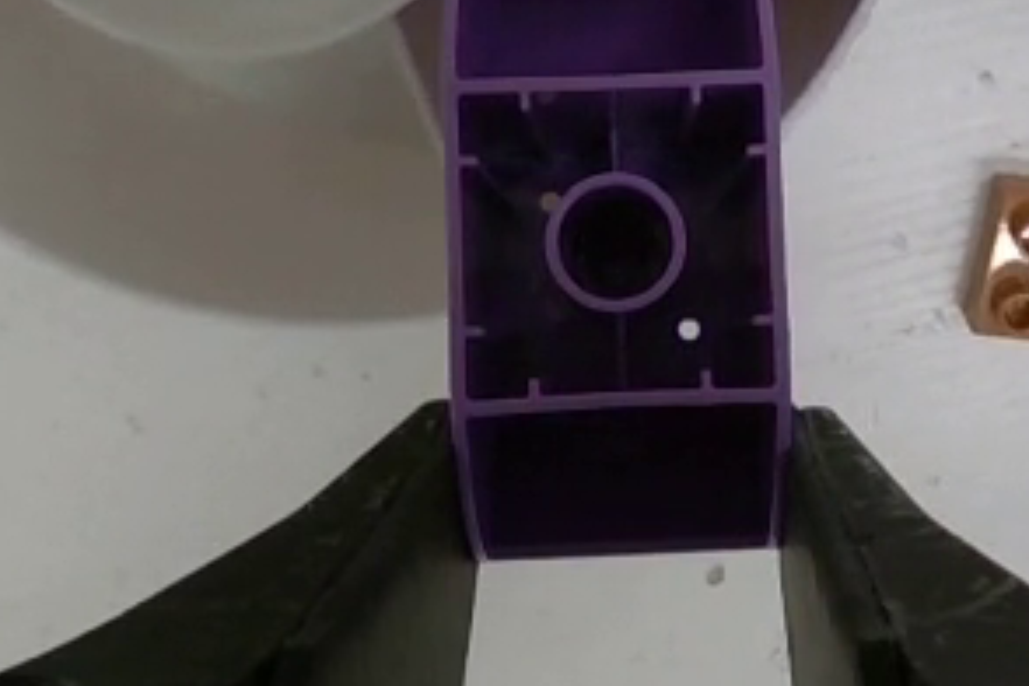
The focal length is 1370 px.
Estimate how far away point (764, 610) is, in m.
0.32
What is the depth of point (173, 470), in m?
0.30
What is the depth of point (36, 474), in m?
0.30
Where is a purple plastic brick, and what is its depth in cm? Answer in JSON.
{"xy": [610, 89], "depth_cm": 13.6}
